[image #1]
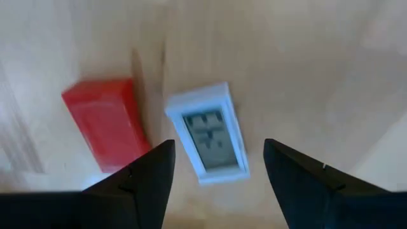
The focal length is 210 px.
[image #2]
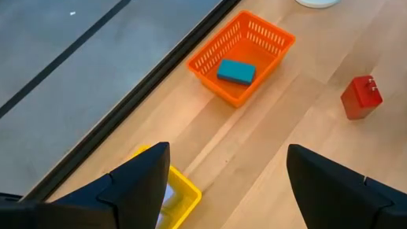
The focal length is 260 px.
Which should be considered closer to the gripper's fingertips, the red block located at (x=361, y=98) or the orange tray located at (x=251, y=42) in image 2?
the red block

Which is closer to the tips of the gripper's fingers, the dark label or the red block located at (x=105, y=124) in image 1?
the dark label

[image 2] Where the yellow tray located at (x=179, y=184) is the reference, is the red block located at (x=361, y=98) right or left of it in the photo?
right

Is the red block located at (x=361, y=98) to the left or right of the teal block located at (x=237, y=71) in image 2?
right

